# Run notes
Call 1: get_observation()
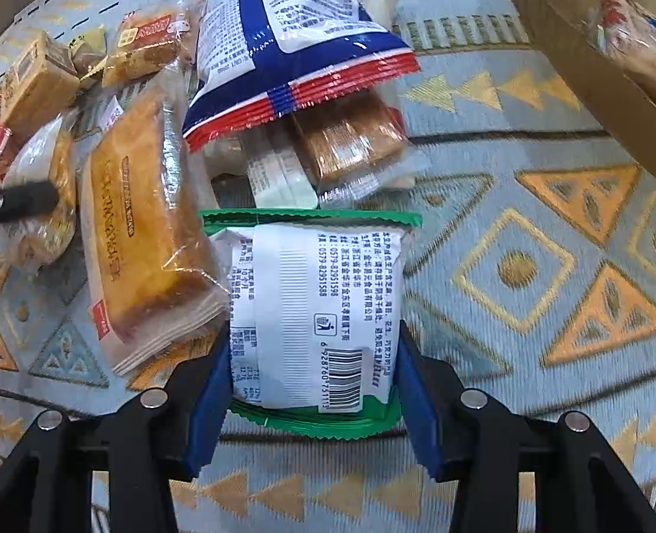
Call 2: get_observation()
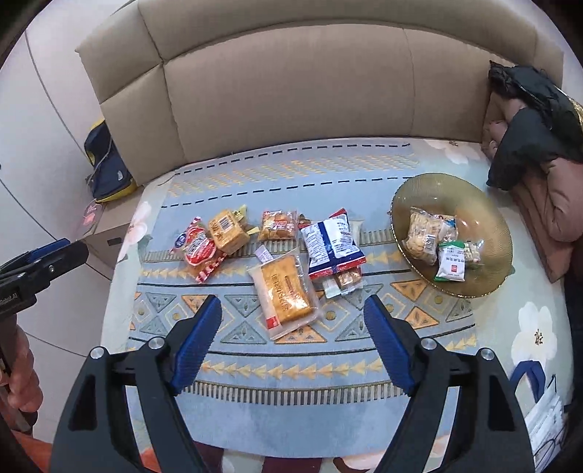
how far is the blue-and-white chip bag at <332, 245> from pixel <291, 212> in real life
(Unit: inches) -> approx 5 inches
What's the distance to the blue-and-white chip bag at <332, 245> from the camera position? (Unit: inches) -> 14 inches, roughly.
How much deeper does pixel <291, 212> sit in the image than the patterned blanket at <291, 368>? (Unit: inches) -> About 5 inches further away.
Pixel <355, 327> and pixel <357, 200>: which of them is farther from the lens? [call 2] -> Probably pixel <357, 200>.
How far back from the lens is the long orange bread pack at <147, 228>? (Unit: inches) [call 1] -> The long orange bread pack at <147, 228> sits about 5 inches away.
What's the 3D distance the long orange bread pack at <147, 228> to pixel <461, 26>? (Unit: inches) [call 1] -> Best guess: 8 inches.
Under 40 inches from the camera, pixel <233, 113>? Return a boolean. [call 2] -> True
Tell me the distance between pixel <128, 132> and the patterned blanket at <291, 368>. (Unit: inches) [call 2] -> Close to 30 inches.
